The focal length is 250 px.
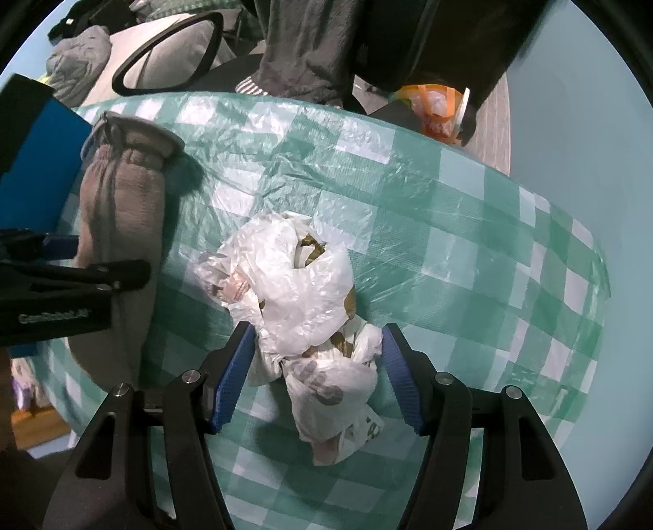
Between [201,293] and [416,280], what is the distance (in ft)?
0.43

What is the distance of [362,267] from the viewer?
0.14 m

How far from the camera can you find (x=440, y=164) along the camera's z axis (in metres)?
0.15

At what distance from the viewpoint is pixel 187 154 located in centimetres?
15.7

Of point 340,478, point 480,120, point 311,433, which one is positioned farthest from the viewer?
point 480,120

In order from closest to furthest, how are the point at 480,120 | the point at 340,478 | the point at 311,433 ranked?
the point at 311,433 → the point at 340,478 → the point at 480,120

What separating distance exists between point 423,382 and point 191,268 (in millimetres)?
144

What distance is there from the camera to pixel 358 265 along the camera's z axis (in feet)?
0.47

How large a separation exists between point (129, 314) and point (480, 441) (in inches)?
9.74

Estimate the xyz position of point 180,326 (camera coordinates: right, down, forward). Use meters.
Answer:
(-0.095, 0.041, 0.143)

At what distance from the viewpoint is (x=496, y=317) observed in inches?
5.36

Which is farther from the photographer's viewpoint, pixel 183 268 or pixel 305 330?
pixel 183 268

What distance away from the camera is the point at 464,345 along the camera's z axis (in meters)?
0.14

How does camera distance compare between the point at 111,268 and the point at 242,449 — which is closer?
the point at 111,268

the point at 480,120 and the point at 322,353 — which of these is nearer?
the point at 322,353

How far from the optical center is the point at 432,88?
0.53 metres

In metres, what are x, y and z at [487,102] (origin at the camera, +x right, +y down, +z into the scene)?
(0.572, -0.567, 0.620)

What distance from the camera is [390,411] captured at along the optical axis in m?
0.13

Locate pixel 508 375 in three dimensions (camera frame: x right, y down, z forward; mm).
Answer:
(126, 76, 130)

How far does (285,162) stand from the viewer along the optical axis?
15.3 centimetres

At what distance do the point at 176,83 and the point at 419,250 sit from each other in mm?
1125

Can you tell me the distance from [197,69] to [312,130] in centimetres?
57.5

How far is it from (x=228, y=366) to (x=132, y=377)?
0.11 metres
